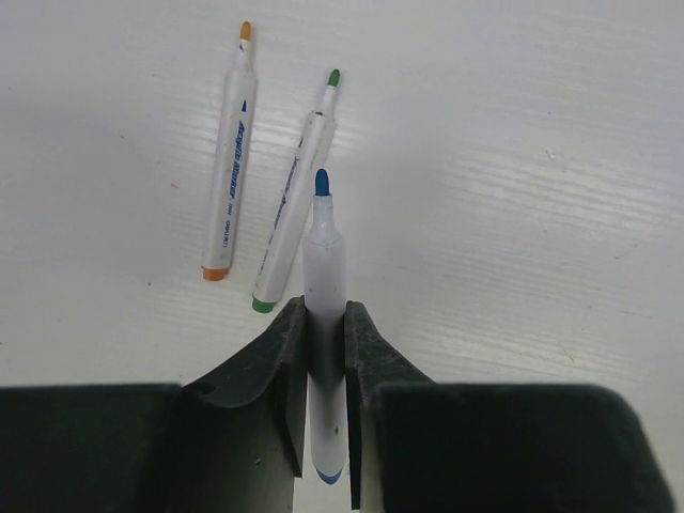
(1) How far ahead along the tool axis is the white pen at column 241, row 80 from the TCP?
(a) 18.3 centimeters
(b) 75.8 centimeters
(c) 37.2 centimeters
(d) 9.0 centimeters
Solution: (d)
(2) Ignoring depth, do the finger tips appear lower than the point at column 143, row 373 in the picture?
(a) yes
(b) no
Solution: (b)
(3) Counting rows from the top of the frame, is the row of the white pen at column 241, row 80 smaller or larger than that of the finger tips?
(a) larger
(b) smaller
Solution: (b)
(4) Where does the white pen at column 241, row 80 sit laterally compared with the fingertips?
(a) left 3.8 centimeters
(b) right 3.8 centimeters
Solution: (a)
